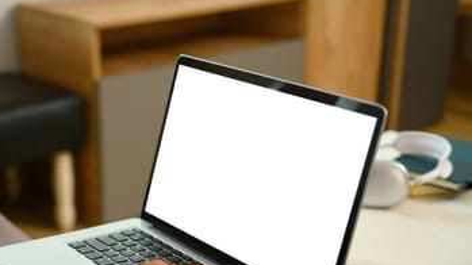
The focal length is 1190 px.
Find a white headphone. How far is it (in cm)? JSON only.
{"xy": [395, 173], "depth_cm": 169.6}
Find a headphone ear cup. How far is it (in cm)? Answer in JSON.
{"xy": [386, 184], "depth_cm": 170.0}
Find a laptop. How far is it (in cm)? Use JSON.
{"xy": [225, 212], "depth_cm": 137.4}
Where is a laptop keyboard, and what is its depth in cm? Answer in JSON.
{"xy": [150, 248], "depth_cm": 142.3}
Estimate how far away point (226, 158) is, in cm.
137.9
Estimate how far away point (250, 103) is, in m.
1.35
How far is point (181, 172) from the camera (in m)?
1.44
